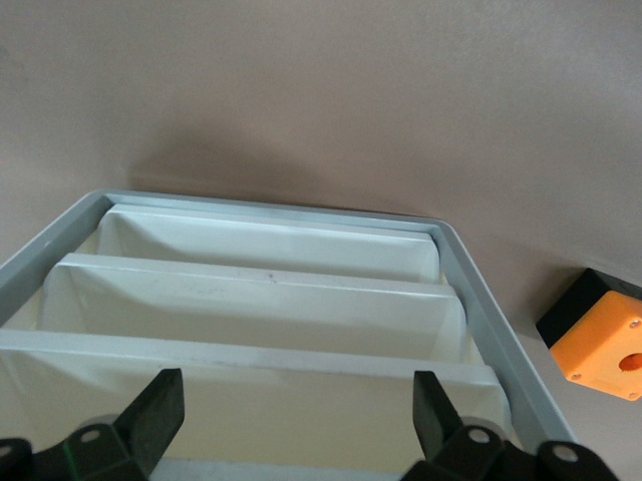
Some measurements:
Estimate how far from the lens the point at (264, 62) is. I need it in cm. Return JSON. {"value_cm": 25.9}
What's the range from the camera to the top drawer seen at (252, 387) (cm)? Return JSON. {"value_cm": 19.2}
The point at (305, 73) is less than 15 cm from camera, true? Return JSON. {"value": false}
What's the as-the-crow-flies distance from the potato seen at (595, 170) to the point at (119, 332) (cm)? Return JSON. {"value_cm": null}
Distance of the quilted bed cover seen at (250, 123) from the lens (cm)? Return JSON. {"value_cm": null}
